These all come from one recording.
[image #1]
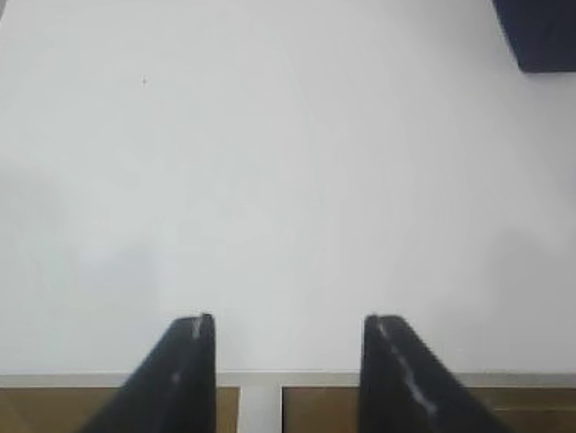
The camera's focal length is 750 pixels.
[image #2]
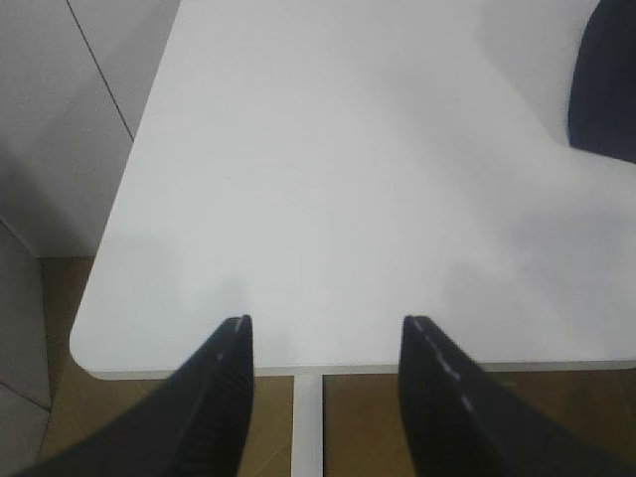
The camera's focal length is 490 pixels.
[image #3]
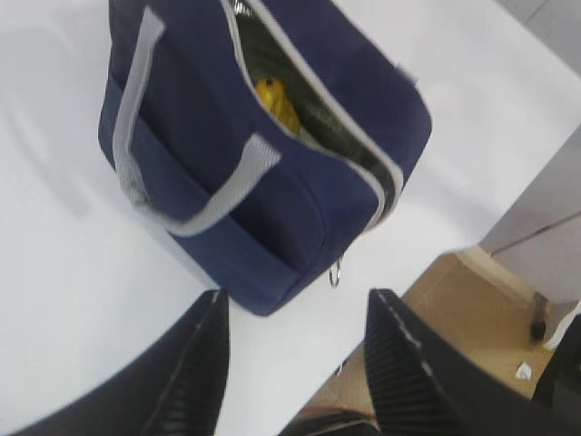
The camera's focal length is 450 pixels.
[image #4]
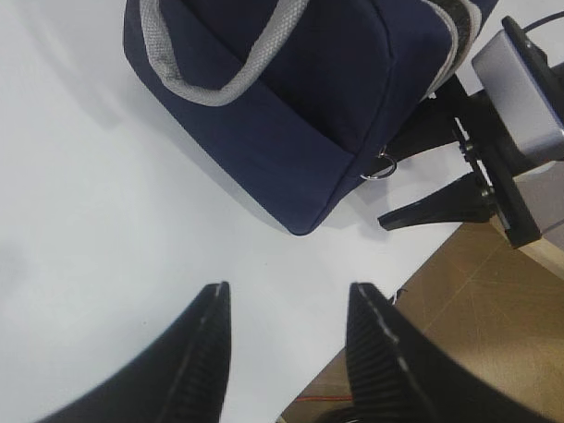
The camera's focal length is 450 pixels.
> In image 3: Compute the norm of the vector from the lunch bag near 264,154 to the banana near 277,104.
8.9 cm
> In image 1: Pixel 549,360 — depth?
32.6 cm
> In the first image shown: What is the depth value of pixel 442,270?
34.9 cm
